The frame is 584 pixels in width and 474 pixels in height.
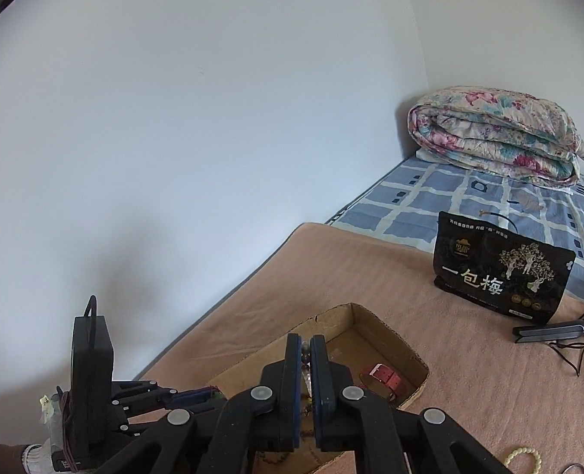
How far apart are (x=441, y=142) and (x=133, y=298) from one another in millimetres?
1071

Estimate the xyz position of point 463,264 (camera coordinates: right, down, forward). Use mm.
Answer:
(271, 36, 358)

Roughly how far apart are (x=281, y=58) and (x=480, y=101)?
2.310 ft

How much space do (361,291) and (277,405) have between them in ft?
1.368

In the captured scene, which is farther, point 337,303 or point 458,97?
point 458,97

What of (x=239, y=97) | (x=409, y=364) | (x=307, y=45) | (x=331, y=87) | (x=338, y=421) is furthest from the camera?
(x=331, y=87)

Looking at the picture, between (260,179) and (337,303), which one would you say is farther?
(260,179)

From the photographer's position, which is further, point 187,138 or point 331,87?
point 331,87

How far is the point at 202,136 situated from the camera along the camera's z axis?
0.437 m

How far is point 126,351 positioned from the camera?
400mm

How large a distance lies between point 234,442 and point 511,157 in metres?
1.092

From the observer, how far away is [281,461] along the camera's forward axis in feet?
0.779

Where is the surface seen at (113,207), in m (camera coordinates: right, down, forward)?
(-0.284, -0.056, 0.353)

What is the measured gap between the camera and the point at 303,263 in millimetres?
568

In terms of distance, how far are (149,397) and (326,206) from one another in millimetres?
633

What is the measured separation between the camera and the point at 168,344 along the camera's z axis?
46.6 cm

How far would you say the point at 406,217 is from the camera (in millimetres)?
652

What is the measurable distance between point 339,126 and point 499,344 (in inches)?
25.63

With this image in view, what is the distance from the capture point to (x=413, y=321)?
37.9cm

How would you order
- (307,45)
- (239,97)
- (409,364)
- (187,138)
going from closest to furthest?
(409,364)
(187,138)
(239,97)
(307,45)

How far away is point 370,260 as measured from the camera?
524mm

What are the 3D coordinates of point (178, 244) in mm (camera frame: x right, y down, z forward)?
(-206, 10, 454)

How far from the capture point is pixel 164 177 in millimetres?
408
